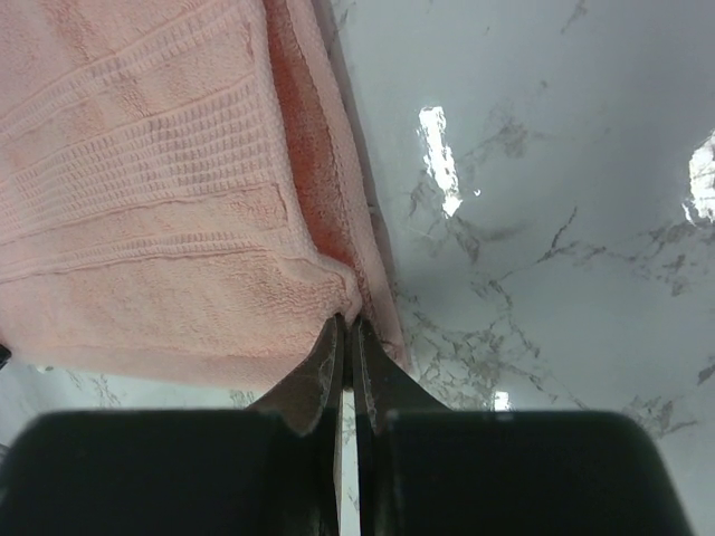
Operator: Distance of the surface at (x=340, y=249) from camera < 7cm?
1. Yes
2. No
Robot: 2
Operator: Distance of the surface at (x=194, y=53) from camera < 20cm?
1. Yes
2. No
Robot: 1
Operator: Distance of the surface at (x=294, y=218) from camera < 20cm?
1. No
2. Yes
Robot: 2
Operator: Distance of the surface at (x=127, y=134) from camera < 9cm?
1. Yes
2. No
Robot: 2
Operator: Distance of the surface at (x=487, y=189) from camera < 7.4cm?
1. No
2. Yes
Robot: 1
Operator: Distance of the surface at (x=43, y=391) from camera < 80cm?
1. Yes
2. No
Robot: 1
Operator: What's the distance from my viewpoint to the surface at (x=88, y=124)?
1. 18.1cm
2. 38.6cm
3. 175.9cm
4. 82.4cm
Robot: 1
